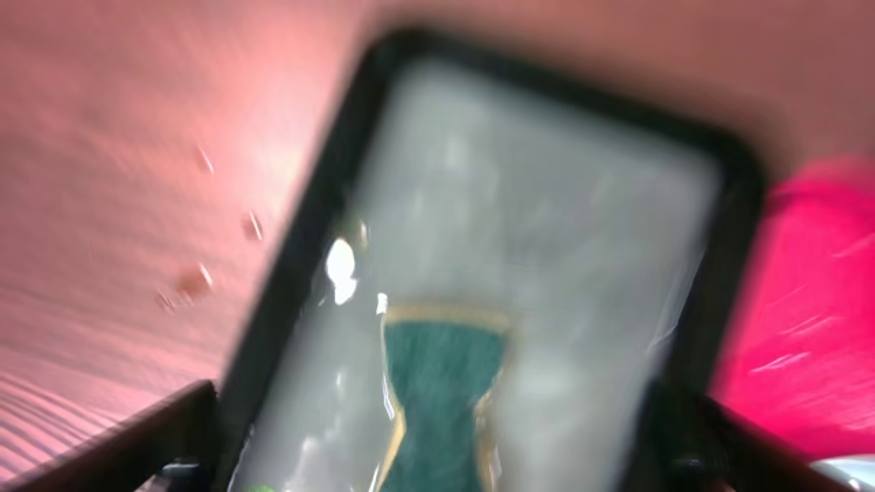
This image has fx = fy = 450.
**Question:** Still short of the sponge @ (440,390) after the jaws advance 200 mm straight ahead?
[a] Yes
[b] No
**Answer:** b

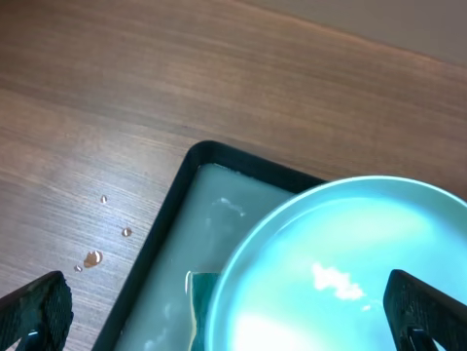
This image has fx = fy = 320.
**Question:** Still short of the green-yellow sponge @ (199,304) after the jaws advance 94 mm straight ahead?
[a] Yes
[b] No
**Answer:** a

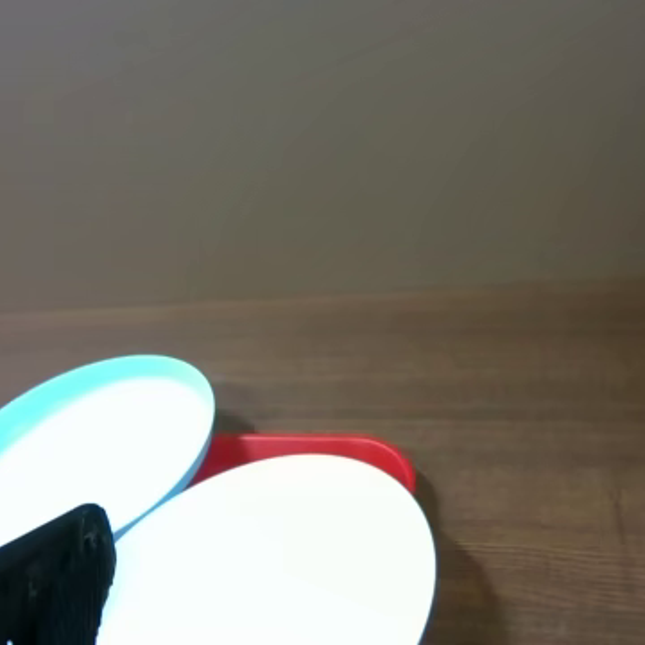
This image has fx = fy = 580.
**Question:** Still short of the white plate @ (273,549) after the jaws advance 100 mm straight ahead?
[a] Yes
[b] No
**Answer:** a

